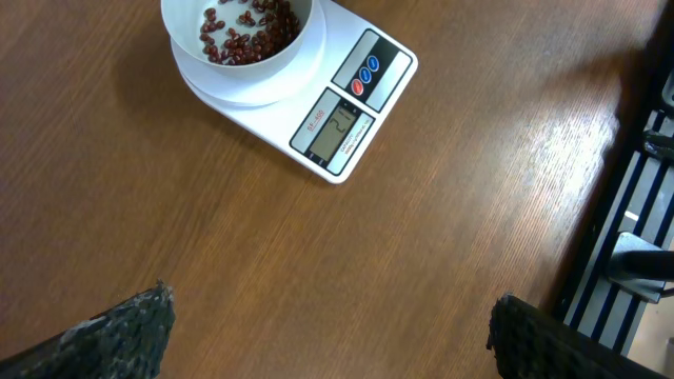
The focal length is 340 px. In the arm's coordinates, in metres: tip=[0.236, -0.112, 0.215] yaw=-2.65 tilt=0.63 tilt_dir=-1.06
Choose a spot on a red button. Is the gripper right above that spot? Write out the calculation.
Red button: pixel (356, 84)
Spot straight below the gripper: (340, 269)
Gap right in the picture ≈ 0.015 m
Gap up in the picture ≈ 0.174 m
Picture right, in the arm's axes = (cos(yaw), sin(yaw)) = (cos(-2.65), sin(-2.65)) = (-0.882, -0.472)
Picture up, in the arm's axes = (-sin(yaw), cos(yaw)) = (0.472, -0.882)
Move = gap right × picture right + gap up × picture up = 0.015 × (-0.882, -0.472) + 0.174 × (0.472, -0.882) = (0.069, -0.161) m
New position = tip + move = (0.236, -0.112) + (0.069, -0.161) = (0.305, -0.273) m
Distance to move = √(0.069² + (-0.161)²) = 0.175 m
Lined up (within 0.02 m)? 0.175 ≥ 0.02, so no
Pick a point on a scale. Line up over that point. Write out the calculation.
Scale: pixel (314, 108)
Spot straight below the gripper: (340, 269)
Gap right in the picture ≈ -0.025 m
Gap up in the picture ≈ 0.147 m
Picture right, in the arm's axes = (cos(yaw), sin(yaw)) = (cos(-2.65), sin(-2.65)) = (-0.882, -0.472)
Picture up, in the arm's axes = (-sin(yaw), cos(yaw)) = (0.472, -0.882)
Move = gap right × picture right + gap up × picture up = -0.025 × (-0.882, -0.472) + 0.147 × (0.472, -0.882) = (0.091, -0.118) m
New position = tip + move = (0.236, -0.112) + (0.091, -0.118) = (0.327, -0.230) m
Distance to move = √(0.091² + (-0.118)²) = 0.149 m
Lined up before the move (within 0.02 m)? 0.149 ≥ 0.02, so no
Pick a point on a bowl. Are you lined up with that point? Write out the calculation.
Bowl: pixel (183, 16)
Spot straight below the gripper: (340, 269)
Gap right in the picture ≈ -0.133 m
Gap up in the picture ≈ 0.210 m
Picture right, in the arm's axes = (cos(yaw), sin(yaw)) = (cos(-2.65), sin(-2.65)) = (-0.882, -0.472)
Picture up, in the arm's axes = (-sin(yaw), cos(yaw)) = (0.472, -0.882)
Move = gap right × picture right + gap up × picture up = -0.133 × (-0.882, -0.472) + 0.210 × (0.472, -0.882) = (0.216, -0.122) m
New position = tip + move = (0.236, -0.112) + (0.216, -0.122) = (0.452, -0.234) m
Distance to move = √(0.216² + (-0.122)²) = 0.248 m
Lined up (within 0.02 m)? 0.248 ≥ 0.02, so no
